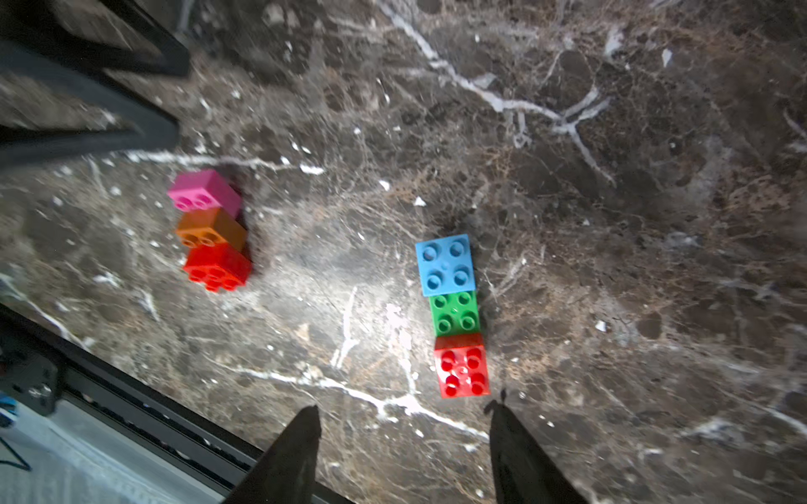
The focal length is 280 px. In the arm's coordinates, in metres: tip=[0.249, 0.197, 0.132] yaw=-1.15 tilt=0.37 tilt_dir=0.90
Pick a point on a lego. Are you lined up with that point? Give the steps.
Lego: at (454, 313)
Going straight down, the gripper lands at: (428, 314)
Offset right in the image ≈ 0.018 m
Offset up in the image ≈ 0.002 m
Image right, in the arm's axes = (cos(yaw), sin(yaw)) = (cos(-1.15), sin(-1.15)) = (0.408, -0.913)
Image up, in the arm's axes = (-sin(yaw), cos(yaw)) = (0.913, 0.408)
Move = offset right · image right + offset up · image up = 0.018 · (0.408, -0.913) + 0.002 · (0.913, 0.408) = (0.009, -0.016) m
Goal = tip + move = (0.249, 0.197) + (0.009, -0.016) = (0.258, 0.181) m
Distance to move = √(0.009² + (-0.016)²) = 0.018 m
Lined up (within 0.02 m)? 0.018 < 0.02, so yes
